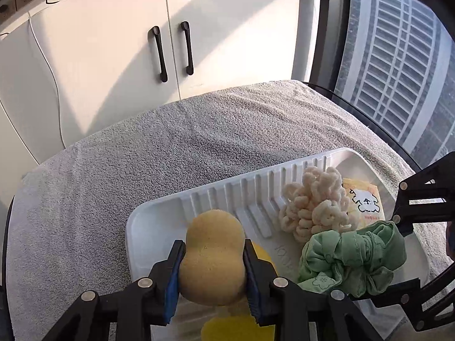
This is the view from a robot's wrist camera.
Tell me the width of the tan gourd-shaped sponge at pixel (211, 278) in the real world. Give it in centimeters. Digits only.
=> 2.9
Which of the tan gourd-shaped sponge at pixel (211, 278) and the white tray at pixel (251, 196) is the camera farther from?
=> white tray
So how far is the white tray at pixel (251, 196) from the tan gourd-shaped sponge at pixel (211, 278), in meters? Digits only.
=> 0.115
